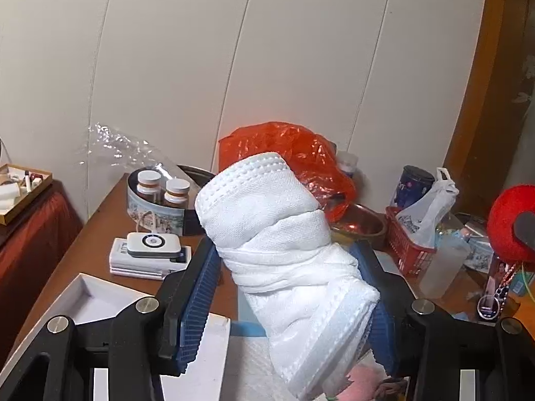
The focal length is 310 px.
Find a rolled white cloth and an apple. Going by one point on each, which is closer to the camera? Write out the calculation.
Rolled white cloth: at (287, 262), depth ~ 9.8 cm
Apple: at (506, 226), depth ~ 15.6 cm
Depths: 9.8 < 15.6
Closer to the camera: rolled white cloth
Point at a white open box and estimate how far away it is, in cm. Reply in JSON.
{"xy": [196, 390], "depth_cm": 32.2}
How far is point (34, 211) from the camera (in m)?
0.661
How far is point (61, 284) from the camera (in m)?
0.402
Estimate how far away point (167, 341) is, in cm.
6.5
